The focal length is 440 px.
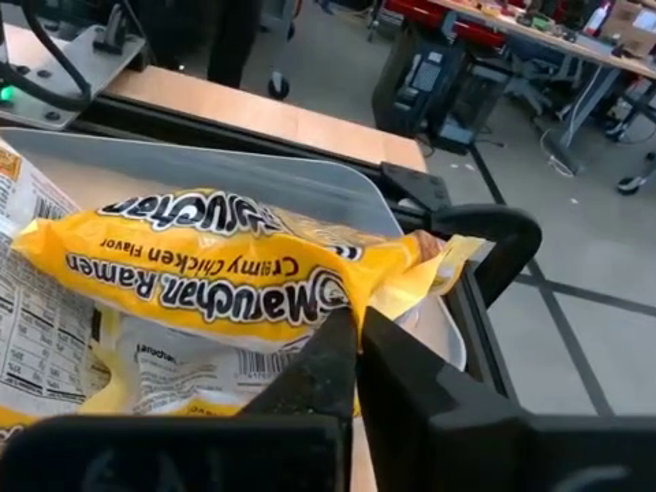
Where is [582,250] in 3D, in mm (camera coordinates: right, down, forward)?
(1282, 24, 2278)

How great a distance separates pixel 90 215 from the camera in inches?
5.62

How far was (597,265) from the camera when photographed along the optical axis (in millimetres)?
2208

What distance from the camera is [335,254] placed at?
0.12 m

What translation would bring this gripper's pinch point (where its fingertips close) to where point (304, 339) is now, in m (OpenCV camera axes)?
(-0.011, 0.006, 0.009)

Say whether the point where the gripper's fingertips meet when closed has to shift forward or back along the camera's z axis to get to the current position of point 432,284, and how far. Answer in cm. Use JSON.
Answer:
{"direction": "forward", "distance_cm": 3.9}

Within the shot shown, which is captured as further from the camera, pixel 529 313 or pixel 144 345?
pixel 529 313

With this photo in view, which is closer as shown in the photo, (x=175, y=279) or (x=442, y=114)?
(x=175, y=279)

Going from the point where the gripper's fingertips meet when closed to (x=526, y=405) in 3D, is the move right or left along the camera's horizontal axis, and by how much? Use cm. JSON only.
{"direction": "right", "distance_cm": 61.7}

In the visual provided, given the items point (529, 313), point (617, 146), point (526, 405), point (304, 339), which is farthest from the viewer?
point (617, 146)

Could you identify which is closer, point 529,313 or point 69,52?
point 69,52

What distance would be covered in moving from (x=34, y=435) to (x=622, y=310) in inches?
92.86

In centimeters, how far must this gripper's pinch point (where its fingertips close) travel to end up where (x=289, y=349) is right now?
2.2

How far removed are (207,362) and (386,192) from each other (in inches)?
10.62

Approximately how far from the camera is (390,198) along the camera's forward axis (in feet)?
1.27

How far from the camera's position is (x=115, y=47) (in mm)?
387

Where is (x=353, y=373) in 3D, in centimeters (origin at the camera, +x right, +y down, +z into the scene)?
(0.4, 2.1, 7.2)

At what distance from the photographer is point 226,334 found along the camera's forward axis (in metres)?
0.12

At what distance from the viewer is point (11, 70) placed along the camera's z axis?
292mm

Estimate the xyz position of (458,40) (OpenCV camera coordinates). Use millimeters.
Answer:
(722, -1143, 2488)

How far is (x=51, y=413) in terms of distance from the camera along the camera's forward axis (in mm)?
130

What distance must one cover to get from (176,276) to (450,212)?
25.7cm

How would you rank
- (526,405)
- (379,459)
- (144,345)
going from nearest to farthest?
(379,459)
(144,345)
(526,405)

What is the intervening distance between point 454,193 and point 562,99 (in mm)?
2023

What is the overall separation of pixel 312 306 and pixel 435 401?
5.8cm

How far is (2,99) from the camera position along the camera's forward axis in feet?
0.95

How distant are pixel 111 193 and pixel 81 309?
15.5 centimetres
